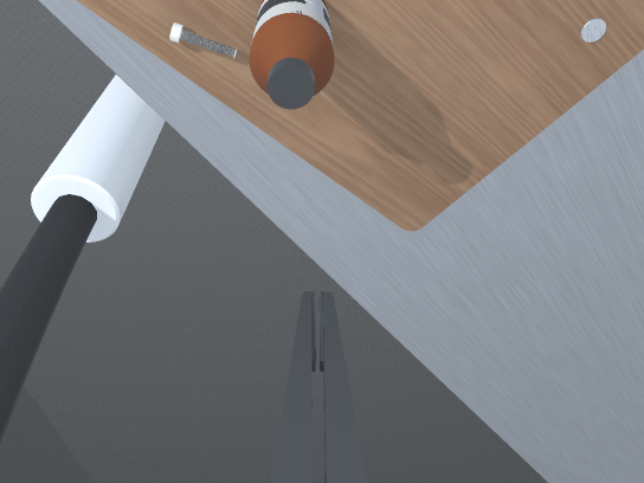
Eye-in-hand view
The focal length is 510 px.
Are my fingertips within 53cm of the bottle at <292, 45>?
yep
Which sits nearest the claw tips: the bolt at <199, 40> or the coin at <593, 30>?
The bolt, it's closer.
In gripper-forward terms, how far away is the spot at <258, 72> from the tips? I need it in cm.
Approx. 24.1cm.
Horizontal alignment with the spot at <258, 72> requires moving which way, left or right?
Left.
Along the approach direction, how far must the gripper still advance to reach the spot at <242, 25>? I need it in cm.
It's 35.0cm.
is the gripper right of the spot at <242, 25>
yep
